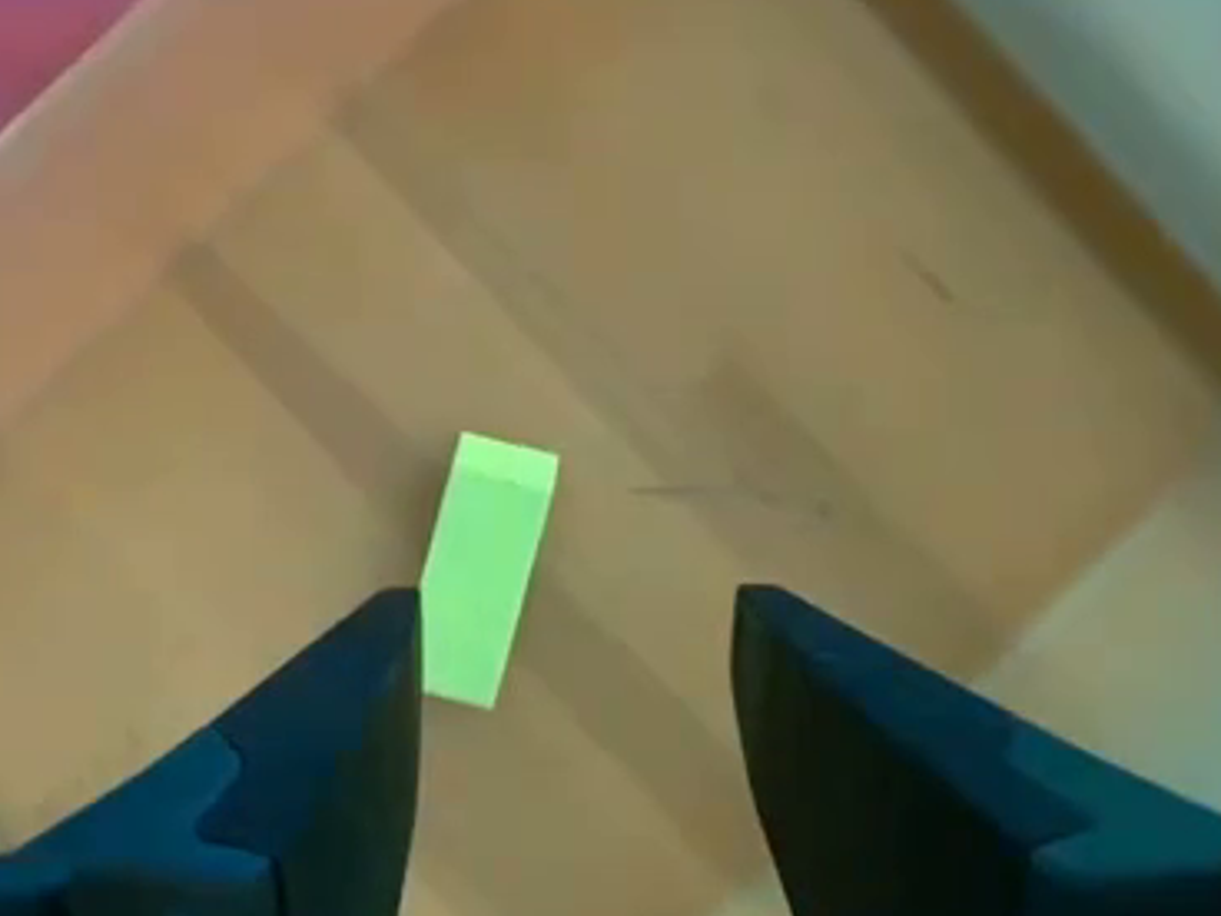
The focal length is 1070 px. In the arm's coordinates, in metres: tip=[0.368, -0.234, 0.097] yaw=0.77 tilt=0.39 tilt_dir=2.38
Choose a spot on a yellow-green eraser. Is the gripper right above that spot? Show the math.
Yellow-green eraser: at (486, 565)
Spot straight below the gripper: (554, 558)
Offset right in the picture ≈ -0.013 m
Offset up in the picture ≈ -0.001 m
Picture right, in the arm's axes = (cos(yaw), sin(yaw)) = (cos(0.77), sin(0.77)) = (0.718, 0.696)
Picture up, in the arm's axes = (-sin(yaw), cos(yaw)) = (-0.696, 0.718)
Move = offset right × picture right + offset up × picture up = -0.013 × (0.718, 0.696) + (-0.001) × (-0.696, 0.718) = (-0.009, -0.010) m
Goal = tip + move = (0.368, -0.234) + (-0.009, -0.010) = (0.359, -0.244) m
Distance to move = √((-0.009)² + (-0.010)²) = 0.013 m
Lined up (within 0.02 m)? 0.013 < 0.02, so yes
